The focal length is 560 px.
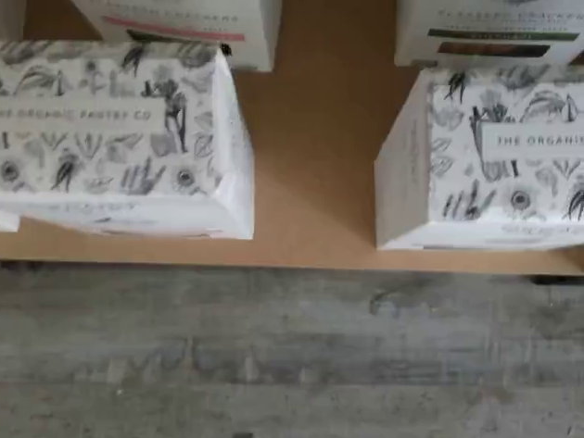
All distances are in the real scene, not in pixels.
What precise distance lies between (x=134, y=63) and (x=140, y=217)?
0.082 m

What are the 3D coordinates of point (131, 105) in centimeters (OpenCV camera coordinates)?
(-6.5, -4.6, 22.8)

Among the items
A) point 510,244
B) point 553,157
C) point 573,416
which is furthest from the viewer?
point 573,416

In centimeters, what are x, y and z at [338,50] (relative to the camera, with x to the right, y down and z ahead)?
(3.6, -12.8, 42.7)

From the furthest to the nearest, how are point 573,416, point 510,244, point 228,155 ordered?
point 573,416 > point 510,244 > point 228,155

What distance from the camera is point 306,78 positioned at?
424mm

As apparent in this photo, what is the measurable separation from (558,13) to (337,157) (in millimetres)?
167

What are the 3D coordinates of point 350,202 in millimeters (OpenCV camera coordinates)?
(43, -12, 411)

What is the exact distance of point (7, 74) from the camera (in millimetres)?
232

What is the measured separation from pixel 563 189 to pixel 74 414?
1.327ft

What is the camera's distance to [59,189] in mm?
228

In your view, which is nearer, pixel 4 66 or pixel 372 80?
pixel 4 66

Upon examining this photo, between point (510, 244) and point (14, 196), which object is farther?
point (510, 244)

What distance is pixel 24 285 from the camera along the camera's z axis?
0.474 m

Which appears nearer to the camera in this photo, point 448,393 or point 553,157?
point 553,157

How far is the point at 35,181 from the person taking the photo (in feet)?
0.749

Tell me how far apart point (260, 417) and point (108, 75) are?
0.317 m

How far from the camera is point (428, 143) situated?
227 mm

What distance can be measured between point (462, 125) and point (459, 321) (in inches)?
10.96

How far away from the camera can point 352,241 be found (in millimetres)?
407

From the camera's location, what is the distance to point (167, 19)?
0.348 meters

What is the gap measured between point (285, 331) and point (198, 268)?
90mm

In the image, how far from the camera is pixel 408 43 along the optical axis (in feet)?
1.280
